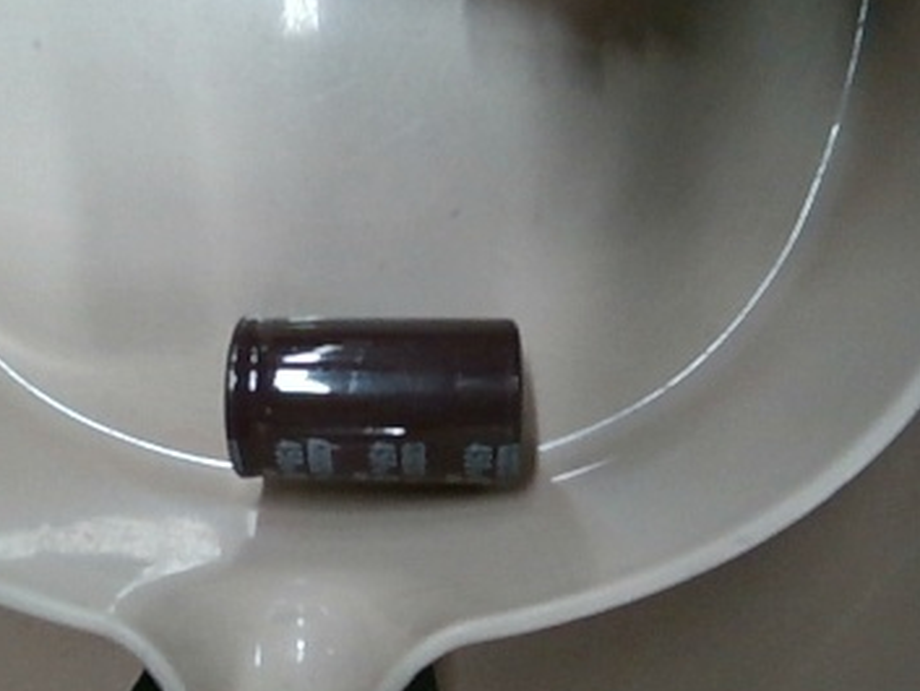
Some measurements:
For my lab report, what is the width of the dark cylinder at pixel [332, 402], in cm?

around 2.9 cm

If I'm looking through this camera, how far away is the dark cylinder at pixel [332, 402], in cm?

around 18.0 cm

